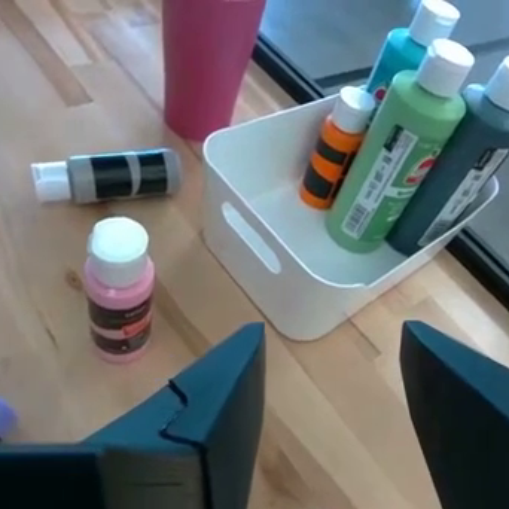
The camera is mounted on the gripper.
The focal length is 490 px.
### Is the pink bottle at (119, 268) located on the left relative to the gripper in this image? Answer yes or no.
yes

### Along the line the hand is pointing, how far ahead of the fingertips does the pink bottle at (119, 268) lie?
approx. 0.109 m

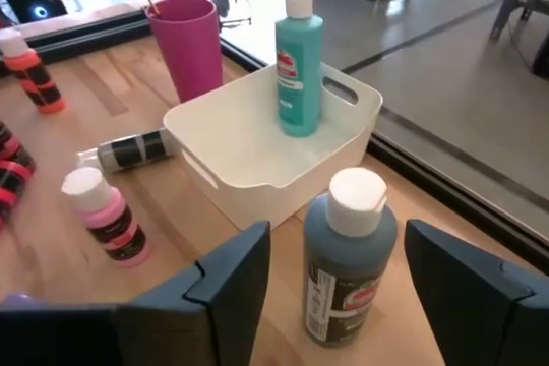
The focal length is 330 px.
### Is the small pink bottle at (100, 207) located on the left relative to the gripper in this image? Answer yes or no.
yes

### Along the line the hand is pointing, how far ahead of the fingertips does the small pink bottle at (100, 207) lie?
approx. 0.122 m

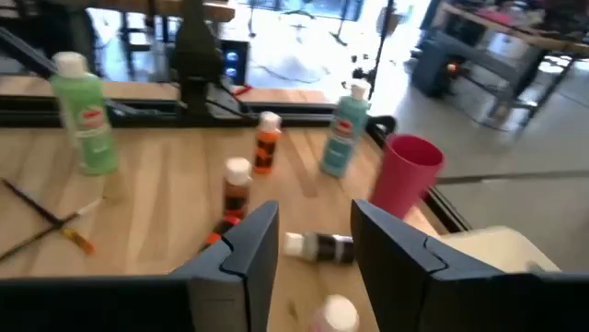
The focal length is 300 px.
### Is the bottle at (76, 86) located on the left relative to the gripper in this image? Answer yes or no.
yes

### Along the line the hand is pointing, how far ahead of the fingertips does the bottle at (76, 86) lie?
approx. 0.262 m

